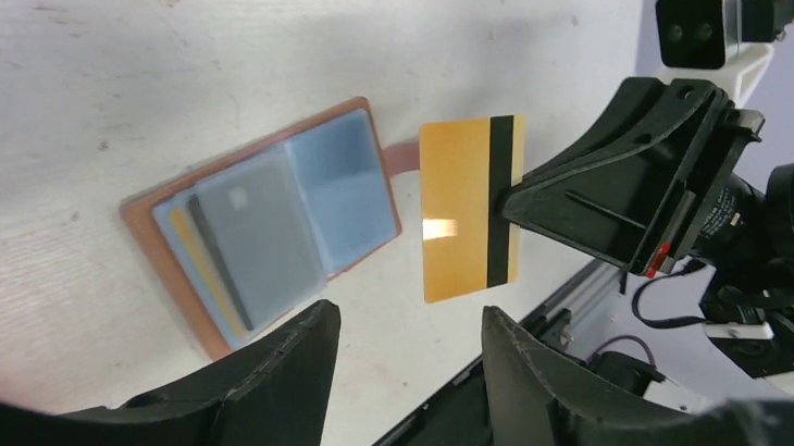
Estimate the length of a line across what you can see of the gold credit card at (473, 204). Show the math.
Actual size ≈ 7.9 cm
Opposite edges: (471, 120), (477, 291)
Size in pixels = √((477 - 471)² + (291 - 120)²) = 171 px
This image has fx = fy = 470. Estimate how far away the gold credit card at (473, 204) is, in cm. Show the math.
Distance from the camera = focal length · actual size / size in pixels = 470 · 7.9 / 171 = 21.7 cm
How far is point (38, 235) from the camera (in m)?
0.199
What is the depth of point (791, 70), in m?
0.544
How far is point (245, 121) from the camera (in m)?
0.253
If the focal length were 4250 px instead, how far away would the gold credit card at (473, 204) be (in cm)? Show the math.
Distance from the camera = focal length · actual size / size in pixels = 4250 · 7.9 / 171 = 196.3 cm
